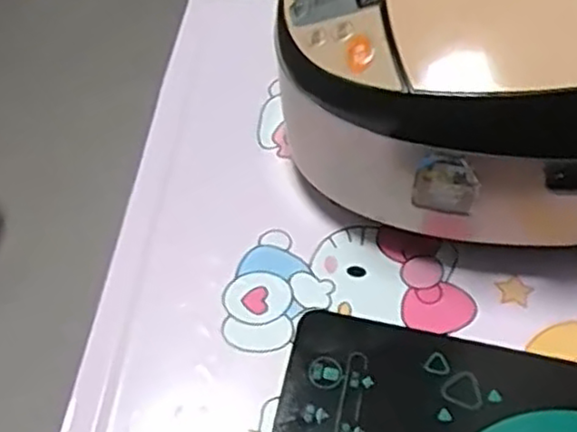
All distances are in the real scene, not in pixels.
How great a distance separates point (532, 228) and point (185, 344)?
0.278 m

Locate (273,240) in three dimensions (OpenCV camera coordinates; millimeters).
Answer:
(-13, 21, 603)

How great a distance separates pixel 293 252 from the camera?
0.600 m

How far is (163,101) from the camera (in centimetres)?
66.9

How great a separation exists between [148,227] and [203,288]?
7.2 cm

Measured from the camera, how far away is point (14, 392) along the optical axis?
1.457 metres

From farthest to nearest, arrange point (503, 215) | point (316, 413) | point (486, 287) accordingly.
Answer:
point (486, 287) > point (503, 215) > point (316, 413)

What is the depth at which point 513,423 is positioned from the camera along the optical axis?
0.469 metres

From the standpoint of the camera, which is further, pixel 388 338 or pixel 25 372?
pixel 25 372

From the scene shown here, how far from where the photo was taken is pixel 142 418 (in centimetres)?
52.1

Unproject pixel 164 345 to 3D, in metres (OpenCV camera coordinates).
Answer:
(-0.097, 0.102, 0.546)

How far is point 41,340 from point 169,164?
1.017m

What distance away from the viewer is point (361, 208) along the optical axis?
1.931ft

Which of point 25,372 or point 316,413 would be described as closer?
point 316,413

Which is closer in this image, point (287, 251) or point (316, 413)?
point (316, 413)

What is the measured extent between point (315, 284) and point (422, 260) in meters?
0.092

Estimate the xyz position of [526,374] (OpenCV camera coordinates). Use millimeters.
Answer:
(165, 110, 499)

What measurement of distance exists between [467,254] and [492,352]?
0.328 ft

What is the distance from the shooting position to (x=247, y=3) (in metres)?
0.755

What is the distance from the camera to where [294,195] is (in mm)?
627

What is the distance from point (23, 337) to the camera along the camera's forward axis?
4.848 feet

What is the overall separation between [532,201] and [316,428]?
0.738 feet

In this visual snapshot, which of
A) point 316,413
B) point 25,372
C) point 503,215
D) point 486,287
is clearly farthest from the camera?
point 25,372
